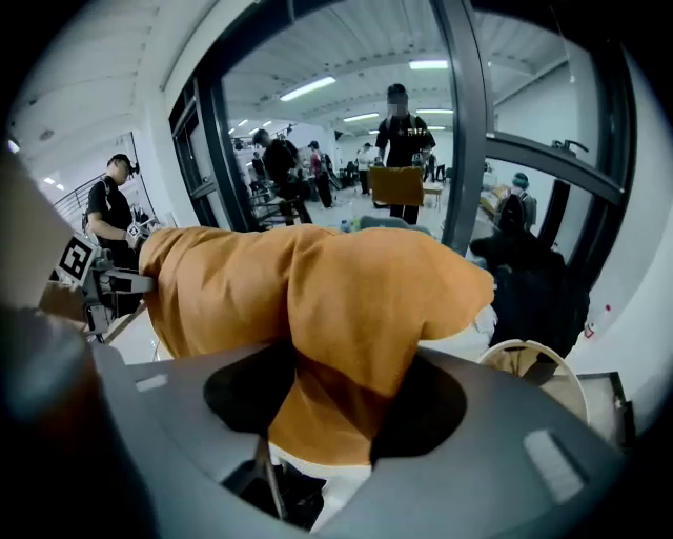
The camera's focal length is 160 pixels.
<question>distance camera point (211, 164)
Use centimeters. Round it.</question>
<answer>Approximately 99 centimeters.</answer>
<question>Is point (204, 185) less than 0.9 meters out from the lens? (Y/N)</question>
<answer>N.</answer>
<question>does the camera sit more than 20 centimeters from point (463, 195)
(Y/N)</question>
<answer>Y.</answer>
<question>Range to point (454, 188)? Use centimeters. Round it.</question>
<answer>I'd estimate 58 centimeters.</answer>
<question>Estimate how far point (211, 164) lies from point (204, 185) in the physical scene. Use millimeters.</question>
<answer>approx 401 millimeters</answer>
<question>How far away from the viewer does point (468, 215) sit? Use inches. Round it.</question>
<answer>19 inches.</answer>
